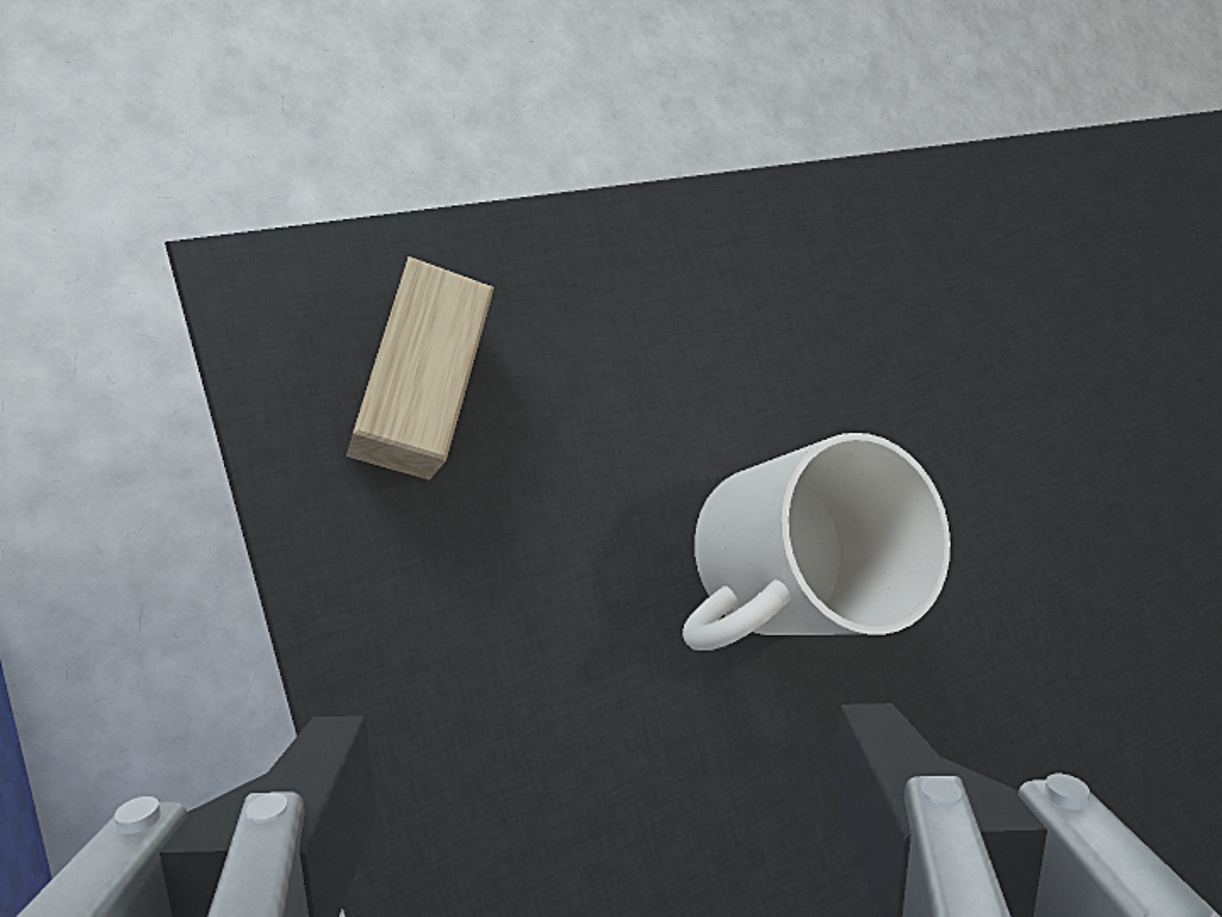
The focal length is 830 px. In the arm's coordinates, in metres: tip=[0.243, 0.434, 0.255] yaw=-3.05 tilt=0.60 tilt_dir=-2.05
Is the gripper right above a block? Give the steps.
Block: at (421, 371)
Spot straight below the gripper: (408, 685)
Gap right in the image ≈ -0.003 m
Gap up in the image ≈ 0.118 m
Image right, in the arm's axes = (cos(yaw), sin(yaw)) = (cos(-3.05), sin(-3.05)) = (-0.996, -0.091)
Image up, in the arm's axes = (-sin(yaw), cos(yaw)) = (0.091, -0.996)
Move = gap right · image right + gap up · image up = -0.003 · (-0.996, -0.091) + 0.118 · (0.091, -0.996) = (0.014, -0.117) m
New position = tip + move = (0.243, 0.434) + (0.014, -0.117) = (0.257, 0.317) m
Length of the move = √(0.014² + (-0.117)²) = 0.118 m
Lined up (within 0.02 m)? 0.118 ≥ 0.02, so no
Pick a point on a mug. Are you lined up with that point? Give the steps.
Mug: at (839, 542)
Spot straight below the gripper: (408, 685)
Gap right in the image ≈ 0.208 m
Gap up in the image ≈ 0.060 m
Image right, in the arm's axes = (cos(yaw), sin(yaw)) = (cos(-3.05), sin(-3.05)) = (-0.996, -0.091)
Image up, in the arm's axes = (-sin(yaw), cos(yaw)) = (0.091, -0.996)
Move = gap right · image right + gap up · image up = 0.208 · (-0.996, -0.091) + 0.060 · (0.091, -0.996) = (-0.202, -0.079) m
New position = tip + move = (0.243, 0.434) + (-0.202, -0.079) = (0.041, 0.355) m
Length of the move = √((-0.202)² + (-0.079)²) = 0.217 m
Lined up (within 0.02 m)? 0.217 ≥ 0.02, so no
